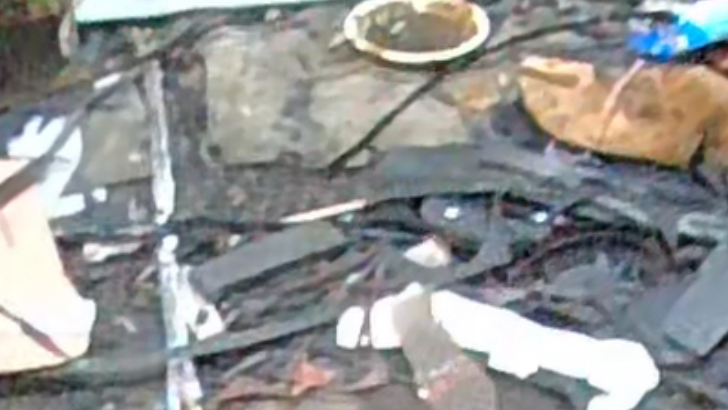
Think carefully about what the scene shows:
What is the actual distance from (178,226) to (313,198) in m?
0.12

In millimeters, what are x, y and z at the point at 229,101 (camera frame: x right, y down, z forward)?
(-121, -93, 1141)

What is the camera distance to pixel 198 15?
49.91 inches

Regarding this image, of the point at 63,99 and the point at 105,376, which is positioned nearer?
the point at 105,376

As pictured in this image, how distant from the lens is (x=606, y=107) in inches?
42.62

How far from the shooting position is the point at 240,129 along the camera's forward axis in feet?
3.67

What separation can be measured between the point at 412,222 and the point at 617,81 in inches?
8.73

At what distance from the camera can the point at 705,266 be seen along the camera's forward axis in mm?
961

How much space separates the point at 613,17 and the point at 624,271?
0.38 metres

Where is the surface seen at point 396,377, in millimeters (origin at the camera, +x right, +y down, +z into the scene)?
(23, 123, 908)

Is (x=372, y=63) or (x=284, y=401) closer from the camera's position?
(x=284, y=401)

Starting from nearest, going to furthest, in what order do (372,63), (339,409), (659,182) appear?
(339,409), (659,182), (372,63)

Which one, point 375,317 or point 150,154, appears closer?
point 375,317

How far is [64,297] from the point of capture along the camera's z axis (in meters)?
0.96

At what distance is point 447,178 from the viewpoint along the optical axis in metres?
1.07

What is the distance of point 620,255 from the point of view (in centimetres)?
98.7

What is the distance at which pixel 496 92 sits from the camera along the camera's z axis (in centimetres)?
114.8

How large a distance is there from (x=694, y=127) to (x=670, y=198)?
0.07 metres

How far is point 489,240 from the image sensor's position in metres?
1.01

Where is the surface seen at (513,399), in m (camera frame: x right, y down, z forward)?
(0.103, 0.135, 0.881)

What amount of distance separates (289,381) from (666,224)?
0.33 metres

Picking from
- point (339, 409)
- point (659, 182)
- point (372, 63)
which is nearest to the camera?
point (339, 409)

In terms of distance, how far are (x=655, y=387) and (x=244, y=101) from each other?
1.516 feet
